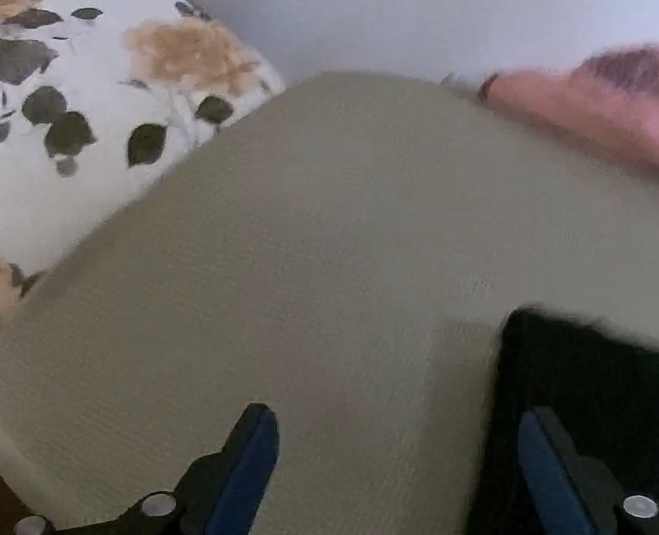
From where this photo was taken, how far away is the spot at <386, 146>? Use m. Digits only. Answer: 0.418
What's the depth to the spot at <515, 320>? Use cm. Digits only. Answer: 18.9
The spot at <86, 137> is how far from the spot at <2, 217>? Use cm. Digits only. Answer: 10.3
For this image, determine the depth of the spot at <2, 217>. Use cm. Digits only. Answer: 30.4
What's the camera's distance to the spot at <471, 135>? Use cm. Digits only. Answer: 44.0
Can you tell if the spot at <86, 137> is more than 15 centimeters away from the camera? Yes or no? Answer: Yes
